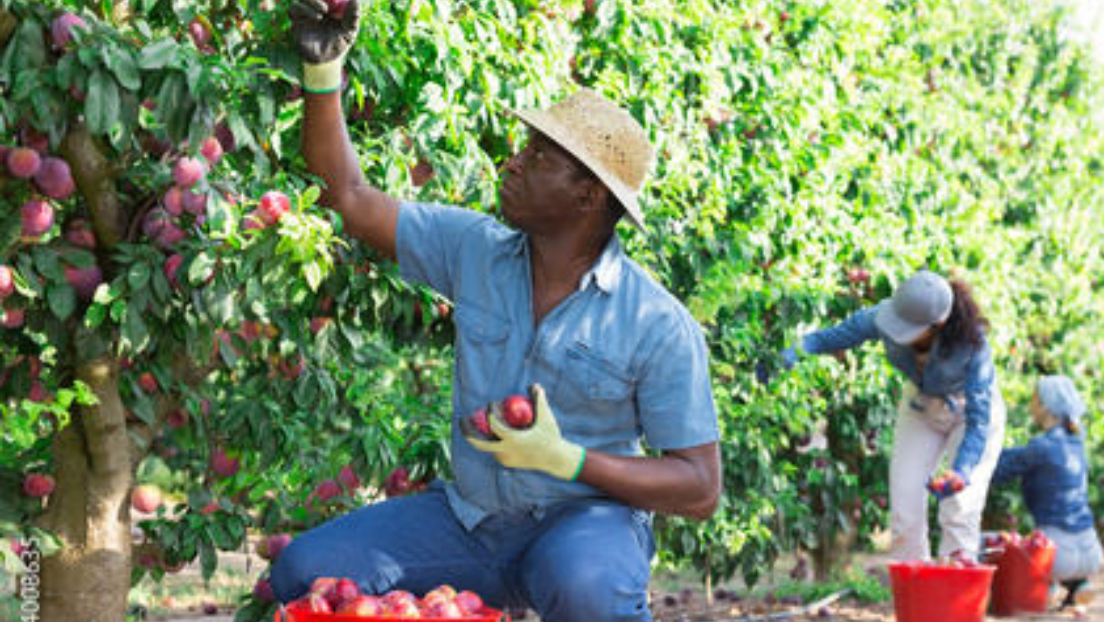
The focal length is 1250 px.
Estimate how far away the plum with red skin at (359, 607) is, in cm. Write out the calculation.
Endpoints: (336, 607), (383, 610)
True size ≈ 9.1 cm
Size in the image = √((383 − 336)² + (610 − 607)²) = 47 px
Distance from the camera = focal length × true size / size in the image = 1250 × 9.1 / 47 = 242.0 cm
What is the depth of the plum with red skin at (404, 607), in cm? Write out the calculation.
Endpoints: (384, 608), (419, 608)
True size ≈ 6.9 cm
Size in the image = 419 − 384 = 35 px
Distance from the camera = focal length × true size / size in the image = 1250 × 6.9 / 35 = 246.4 cm
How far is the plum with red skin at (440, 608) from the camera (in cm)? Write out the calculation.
Endpoints: (421, 614), (464, 614)
True size ≈ 8.6 cm
Size in the image = 464 − 421 = 43 px
Distance from the camera = focal length × true size / size in the image = 1250 × 8.6 / 43 = 250.0 cm
